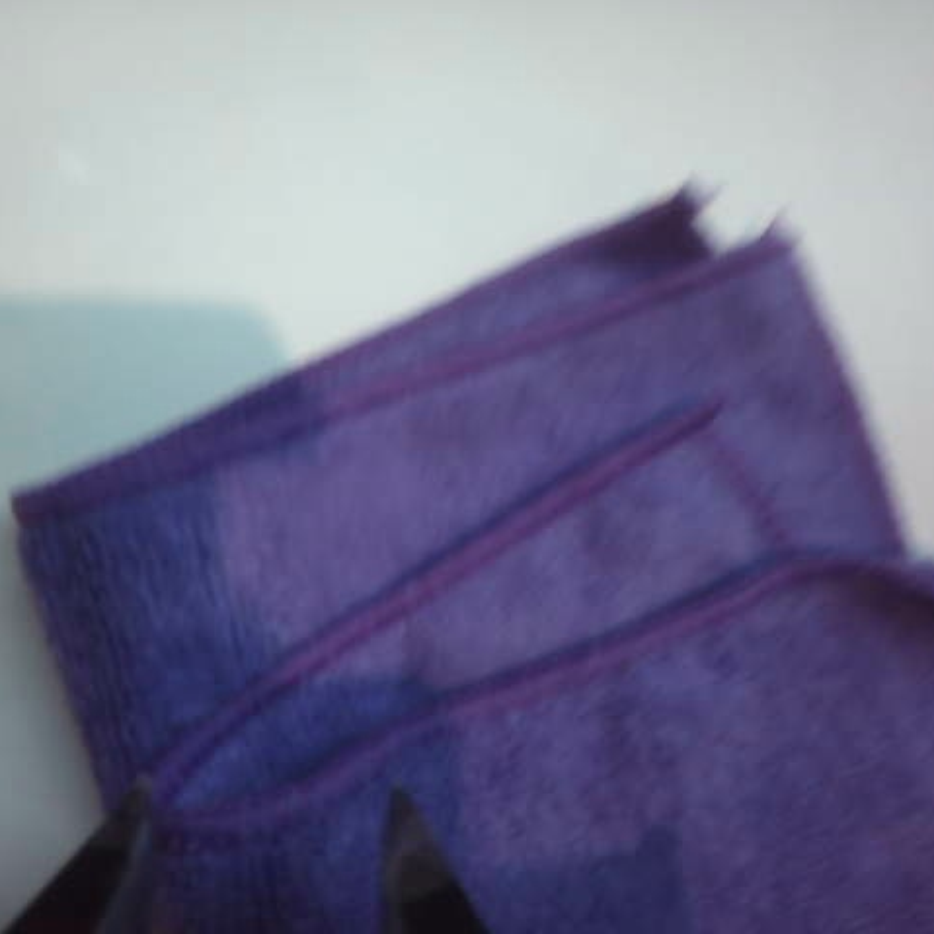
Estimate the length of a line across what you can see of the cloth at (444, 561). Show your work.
True size: about 16.1 cm
Edge pixels: (22, 561), (921, 561)
Apparent size = 921 - 22 = 899 px
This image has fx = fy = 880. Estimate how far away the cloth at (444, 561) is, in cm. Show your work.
Distance from the camera = focal length * true size / apparent size = 880 * 16.1 / 899 = 15.8 cm
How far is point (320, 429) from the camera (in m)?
0.153
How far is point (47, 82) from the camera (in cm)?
15.1
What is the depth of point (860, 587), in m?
0.168
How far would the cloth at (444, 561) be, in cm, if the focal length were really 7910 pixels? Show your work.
Distance from the camera = focal length * true size / apparent size = 7910 * 16.1 / 899 = 141.7 cm
